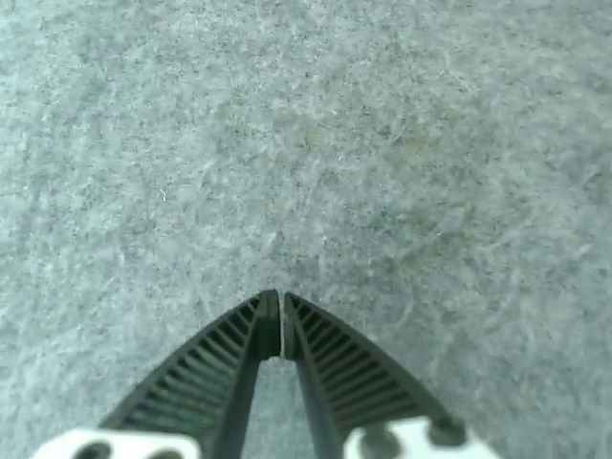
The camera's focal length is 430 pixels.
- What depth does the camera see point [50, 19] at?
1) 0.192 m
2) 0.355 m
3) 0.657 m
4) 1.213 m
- 1)
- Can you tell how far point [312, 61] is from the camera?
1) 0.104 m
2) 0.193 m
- 2)
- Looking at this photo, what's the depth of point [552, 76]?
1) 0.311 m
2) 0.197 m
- 2)
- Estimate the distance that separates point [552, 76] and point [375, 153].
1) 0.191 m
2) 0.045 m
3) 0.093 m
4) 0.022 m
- 3)
